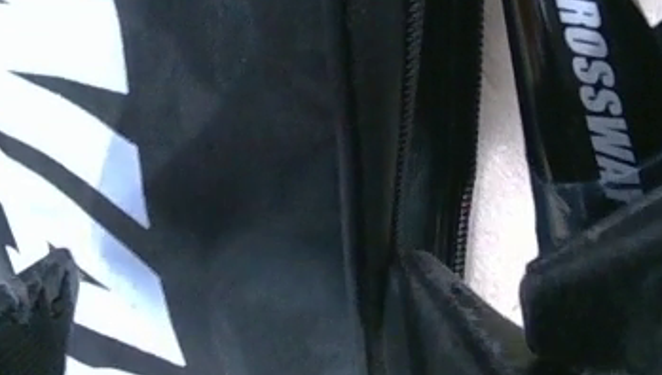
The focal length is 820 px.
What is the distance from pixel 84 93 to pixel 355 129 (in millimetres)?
52

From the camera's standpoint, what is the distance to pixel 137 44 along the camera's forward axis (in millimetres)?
134

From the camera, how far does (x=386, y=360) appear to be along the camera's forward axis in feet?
0.48

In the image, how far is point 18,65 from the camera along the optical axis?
0.481ft

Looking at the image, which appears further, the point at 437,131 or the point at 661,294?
the point at 437,131

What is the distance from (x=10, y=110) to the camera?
0.15 metres

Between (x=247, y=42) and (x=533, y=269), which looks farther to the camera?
(x=247, y=42)

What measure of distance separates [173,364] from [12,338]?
0.217 feet

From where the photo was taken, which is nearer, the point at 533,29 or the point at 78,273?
the point at 533,29

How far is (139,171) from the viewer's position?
148 mm

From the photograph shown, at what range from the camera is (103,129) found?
0.15 meters

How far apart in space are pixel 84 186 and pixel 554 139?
0.318ft

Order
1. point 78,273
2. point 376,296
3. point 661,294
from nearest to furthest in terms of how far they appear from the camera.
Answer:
1. point 661,294
2. point 376,296
3. point 78,273

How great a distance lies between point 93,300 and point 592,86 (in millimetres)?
121

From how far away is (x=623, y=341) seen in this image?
87mm

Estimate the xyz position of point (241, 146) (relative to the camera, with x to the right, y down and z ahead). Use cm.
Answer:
(-1.5, -0.7, 13.6)

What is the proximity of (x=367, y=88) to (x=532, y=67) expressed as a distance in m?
0.04

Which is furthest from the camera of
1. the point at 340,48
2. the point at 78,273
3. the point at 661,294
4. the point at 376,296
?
the point at 78,273

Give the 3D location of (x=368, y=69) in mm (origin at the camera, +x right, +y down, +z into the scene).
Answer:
(5, -17, 119)

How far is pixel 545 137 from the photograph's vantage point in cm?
9.2

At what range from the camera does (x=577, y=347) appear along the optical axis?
0.09 meters

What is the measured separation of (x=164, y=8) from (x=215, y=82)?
0.01m

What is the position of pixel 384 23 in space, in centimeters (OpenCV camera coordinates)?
(0.7, -2.3, 11.4)
